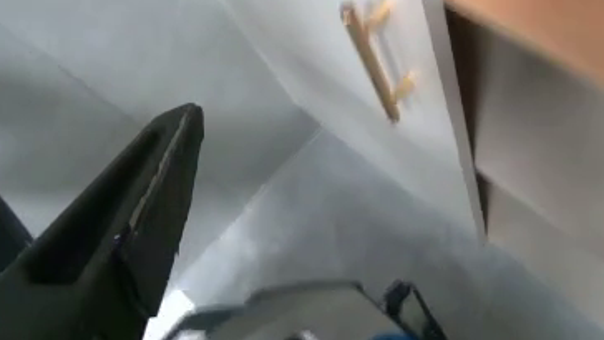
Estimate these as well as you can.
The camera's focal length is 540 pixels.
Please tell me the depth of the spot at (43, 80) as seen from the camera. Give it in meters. 0.662 m
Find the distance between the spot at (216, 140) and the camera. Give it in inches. 35.9 in
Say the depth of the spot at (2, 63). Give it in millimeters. 620 mm
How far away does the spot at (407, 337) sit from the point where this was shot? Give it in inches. 31.4 in
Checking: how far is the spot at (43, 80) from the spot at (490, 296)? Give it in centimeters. 71.2 cm
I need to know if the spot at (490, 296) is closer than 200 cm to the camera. yes
